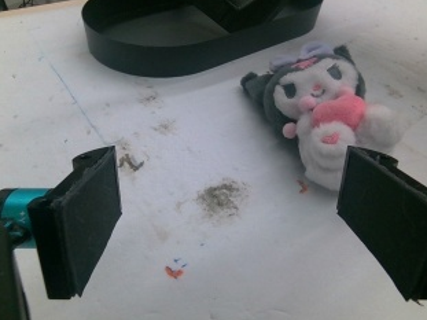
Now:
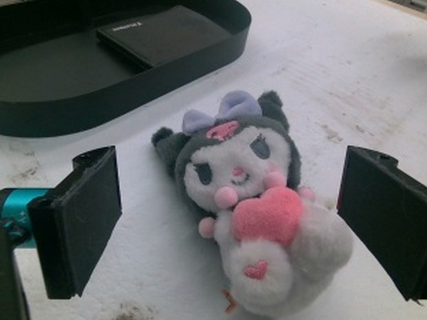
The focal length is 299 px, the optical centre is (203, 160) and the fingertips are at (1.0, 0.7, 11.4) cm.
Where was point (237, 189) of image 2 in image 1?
[315, 99]
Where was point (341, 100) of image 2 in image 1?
[405, 68]
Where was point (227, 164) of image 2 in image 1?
[308, 82]
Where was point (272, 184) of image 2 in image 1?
[343, 93]
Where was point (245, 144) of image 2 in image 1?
[322, 69]
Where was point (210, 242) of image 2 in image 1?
[290, 143]
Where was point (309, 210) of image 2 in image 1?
[372, 105]
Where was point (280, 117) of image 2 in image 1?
[350, 60]
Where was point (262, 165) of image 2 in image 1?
[336, 83]
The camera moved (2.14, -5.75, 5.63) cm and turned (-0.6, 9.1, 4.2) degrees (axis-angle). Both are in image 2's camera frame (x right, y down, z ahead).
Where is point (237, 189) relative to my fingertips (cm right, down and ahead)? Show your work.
Same point in image 1: (315, 99)
Lens distortion: small
Without the rotation = (315, 99) rotated by (0.6, -9.1, -4.2) degrees = (259, 92)
Shift in y = 92 - 189 = -97 px
Pixels from centre = 92 - 160 = -68 px
Depth = (focal length * move down - pixels from centre * move ahead) / shift = (299 * (-5.75) - (-68) * 5.63) / (-97) = (-1719.25 - (-382.84)) / (-97) = -1336.41 / (-97) = 13.8 cm
Right of the camera = (x - centre x) * depth / focal length = (237 - 203) * 13.8 / 299 = 1.6 cm
Down from the camera = (y - centre y) * depth / focal length = (189 - 160) * 13.8 / 299 = 1.3 cm
Offset = (right, down, depth) - fingertips = (1.6, 1.3, 13.8) - (1.0, 0.7, 11.4) = (0.6, 0.6, 2.4) cm
Is that point where the fingertips would close? no
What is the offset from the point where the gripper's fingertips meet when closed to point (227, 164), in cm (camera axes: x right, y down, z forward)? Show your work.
Same point in image 1: (308, 82)
Lens distortion: small
Without the rotation = (308, 82) rotated by (0.6, -9.1, -4.2) degrees = (252, 76)
Shift in y = 76 - 164 = -88 px
Pixels from centre = 76 - 160 = -84 px
Depth = (focal length * move down - pixels from centre * move ahead) / shift = (299 * (-5.75) - (-84) * 5.63) / (-88) = (-1719.25 - (-472.92)) / (-88) = -1246.33 / (-88) = 14.2 cm
Right of the camera = (x - centre x) * depth / focal length = (227 - 203) * 14.2 / 299 = 1.1 cm
Down from the camera = (y - centre y) * depth / focal length = (164 - 160) * 14.2 / 299 = 0.2 cm
Offset = (right, down, depth) - fingertips = (1.1, 0.2, 14.2) - (1.0, 0.7, 11.4) = (0.1, -0.5, 2.8) cm
Is that point where the fingertips would close? no
